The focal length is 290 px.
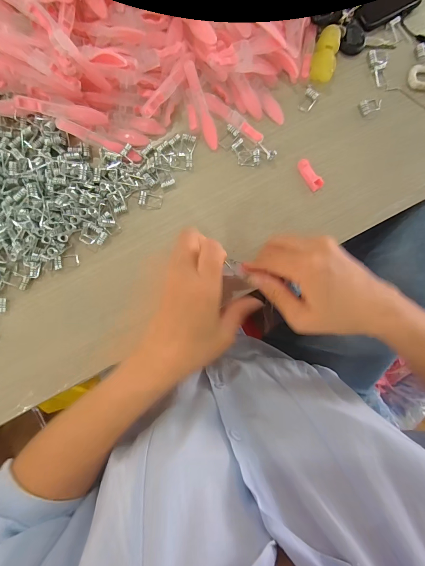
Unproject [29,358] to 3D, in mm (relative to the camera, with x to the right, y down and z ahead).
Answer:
(-180, 75, 284)

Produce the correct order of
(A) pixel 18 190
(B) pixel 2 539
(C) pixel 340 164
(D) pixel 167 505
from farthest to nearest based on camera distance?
(C) pixel 340 164
(A) pixel 18 190
(B) pixel 2 539
(D) pixel 167 505

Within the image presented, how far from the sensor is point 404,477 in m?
0.189

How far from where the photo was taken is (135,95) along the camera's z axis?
287mm

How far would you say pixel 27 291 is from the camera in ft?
0.923

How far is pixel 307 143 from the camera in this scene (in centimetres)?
30.9

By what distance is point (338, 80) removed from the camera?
1.027ft

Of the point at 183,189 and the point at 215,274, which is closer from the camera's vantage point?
the point at 215,274

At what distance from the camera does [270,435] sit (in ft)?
0.790

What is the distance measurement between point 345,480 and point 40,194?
34.3 centimetres

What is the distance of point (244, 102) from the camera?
0.972 ft

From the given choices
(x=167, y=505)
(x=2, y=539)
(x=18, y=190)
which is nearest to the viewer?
(x=167, y=505)

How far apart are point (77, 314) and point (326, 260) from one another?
237 millimetres

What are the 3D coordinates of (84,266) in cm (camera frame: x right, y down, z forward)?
(-12.8, -1.6, 28.8)

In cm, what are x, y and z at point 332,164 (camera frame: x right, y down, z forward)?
(13.0, -12.8, 31.1)

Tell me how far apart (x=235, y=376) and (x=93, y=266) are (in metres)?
0.191

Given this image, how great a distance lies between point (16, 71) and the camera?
258 millimetres

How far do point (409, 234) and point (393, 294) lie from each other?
0.462 ft

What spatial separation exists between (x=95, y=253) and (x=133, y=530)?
223mm

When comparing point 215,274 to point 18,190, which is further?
point 18,190

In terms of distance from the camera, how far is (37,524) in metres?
0.222

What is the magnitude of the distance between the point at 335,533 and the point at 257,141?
32.5cm

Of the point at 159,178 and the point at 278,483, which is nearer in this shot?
the point at 278,483
